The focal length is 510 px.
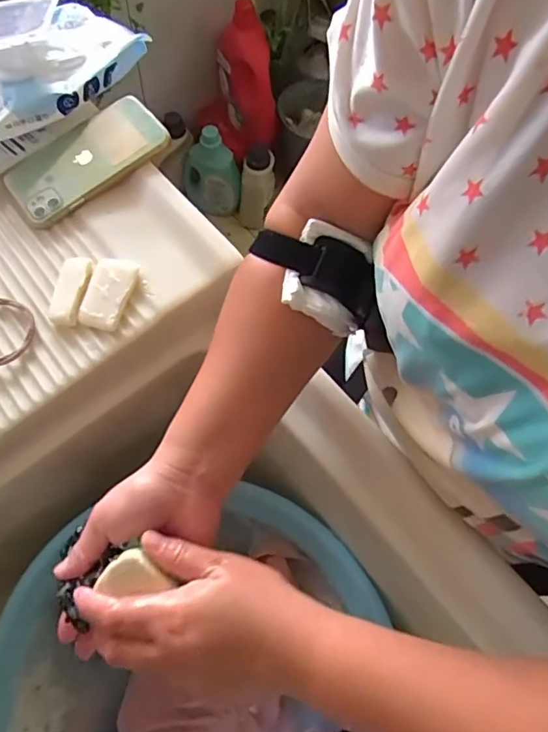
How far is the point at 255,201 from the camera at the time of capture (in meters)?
1.568

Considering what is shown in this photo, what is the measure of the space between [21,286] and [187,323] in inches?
5.60

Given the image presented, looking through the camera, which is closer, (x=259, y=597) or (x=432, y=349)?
(x=432, y=349)

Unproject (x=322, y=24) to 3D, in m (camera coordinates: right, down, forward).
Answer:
(0.137, -0.983, 1.413)

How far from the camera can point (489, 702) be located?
27.2cm

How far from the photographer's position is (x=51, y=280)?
16.29 inches

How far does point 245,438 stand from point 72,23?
48.2cm

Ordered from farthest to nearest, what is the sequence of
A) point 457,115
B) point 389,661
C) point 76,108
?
point 76,108
point 389,661
point 457,115

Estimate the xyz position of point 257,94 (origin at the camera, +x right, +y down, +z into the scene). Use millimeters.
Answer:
(-45, -741, 1336)

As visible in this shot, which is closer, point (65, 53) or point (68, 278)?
point (68, 278)

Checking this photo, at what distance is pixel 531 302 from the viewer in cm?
22.6

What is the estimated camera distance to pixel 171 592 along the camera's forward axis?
0.316m

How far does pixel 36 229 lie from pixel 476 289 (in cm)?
37.0

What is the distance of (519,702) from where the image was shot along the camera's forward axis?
0.885 feet

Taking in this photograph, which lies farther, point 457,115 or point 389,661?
point 389,661

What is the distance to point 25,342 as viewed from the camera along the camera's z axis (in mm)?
385

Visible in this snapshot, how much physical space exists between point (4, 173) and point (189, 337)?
0.763ft

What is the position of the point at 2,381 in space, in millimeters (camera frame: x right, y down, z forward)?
(-211, 12, 379)

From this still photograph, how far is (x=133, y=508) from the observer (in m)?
0.329

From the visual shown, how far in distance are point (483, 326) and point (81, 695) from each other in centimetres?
44.2

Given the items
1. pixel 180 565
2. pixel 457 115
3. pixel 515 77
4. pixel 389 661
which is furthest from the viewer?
pixel 180 565

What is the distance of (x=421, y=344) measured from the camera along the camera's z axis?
265 mm

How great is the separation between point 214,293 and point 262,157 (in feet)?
4.087
